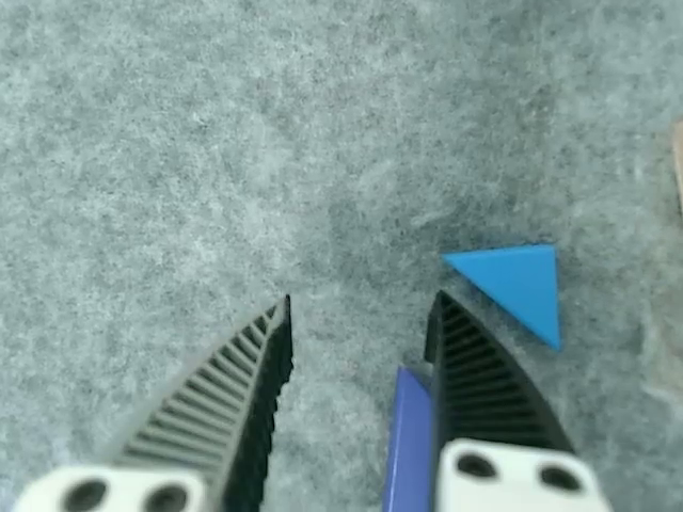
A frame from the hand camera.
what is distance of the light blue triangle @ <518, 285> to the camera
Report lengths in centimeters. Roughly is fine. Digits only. 15
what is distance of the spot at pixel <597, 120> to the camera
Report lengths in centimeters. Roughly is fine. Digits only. 15
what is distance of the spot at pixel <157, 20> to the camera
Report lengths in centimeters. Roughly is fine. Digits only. 16
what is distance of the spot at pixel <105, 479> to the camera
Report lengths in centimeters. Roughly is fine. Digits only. 7
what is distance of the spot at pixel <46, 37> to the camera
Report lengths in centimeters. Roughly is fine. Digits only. 17
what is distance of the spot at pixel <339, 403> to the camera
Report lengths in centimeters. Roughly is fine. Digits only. 16
